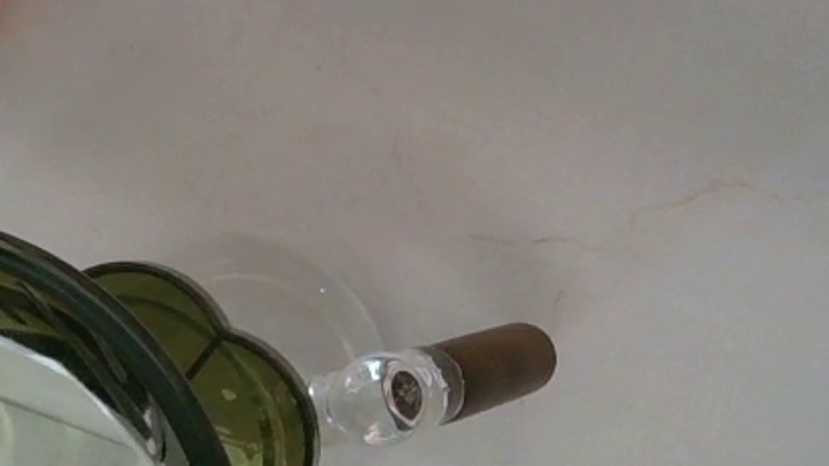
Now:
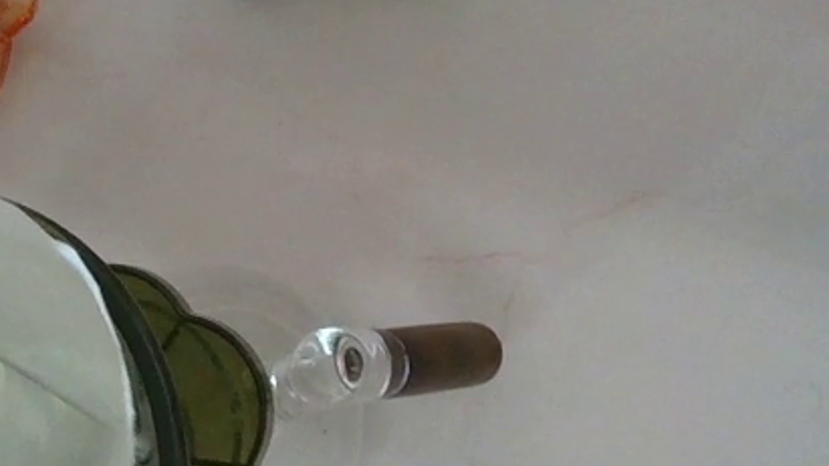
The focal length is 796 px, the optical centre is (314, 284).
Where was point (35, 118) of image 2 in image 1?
[38, 38]
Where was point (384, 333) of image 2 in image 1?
[435, 353]
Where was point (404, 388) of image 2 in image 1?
[458, 414]
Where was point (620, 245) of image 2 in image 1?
[691, 239]
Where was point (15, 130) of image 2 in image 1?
[14, 51]
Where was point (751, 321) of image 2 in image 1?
[827, 337]
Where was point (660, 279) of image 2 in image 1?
[732, 281]
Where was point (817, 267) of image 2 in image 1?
out of view
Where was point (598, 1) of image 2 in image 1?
out of view
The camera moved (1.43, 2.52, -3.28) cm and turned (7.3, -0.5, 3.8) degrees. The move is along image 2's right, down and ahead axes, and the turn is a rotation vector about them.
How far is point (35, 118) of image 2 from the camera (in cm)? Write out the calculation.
Same point in image 1: (38, 38)
Lens distortion: small
Without the rotation = (38, 38) rotated by (-7.3, 0.5, -3.8) degrees = (42, 164)
Parallax in y = 164 − 118 = 46 px
Pixels from centre = 164 − 284 = -120 px
Depth = (focal length × move down − pixels from centre × move ahead) / parallax = (796 × 2.52 − (-120) × (-3.28)) / 46 = (2005.92 − 393.6) / 46 = 1612.32 / 46 = 35.1 cm
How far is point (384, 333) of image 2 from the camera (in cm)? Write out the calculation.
Same point in image 1: (435, 353)
Lens distortion: small
Without the rotation = (435, 353) rotated by (-7.3, 0.5, -3.8) degrees = (452, 448)
Parallax in y = 448 − 333 = 115 px
Pixels from centre = 448 − 284 = 164 px
Depth = (focal length × move down − pixels from centre × move ahead) / parallax = (796 × 2.52 − 164 × (-3.28)) / 115 = (2005.92 − (-537.92)) / 115 = 2543.84 / 115 = 22.1 cm
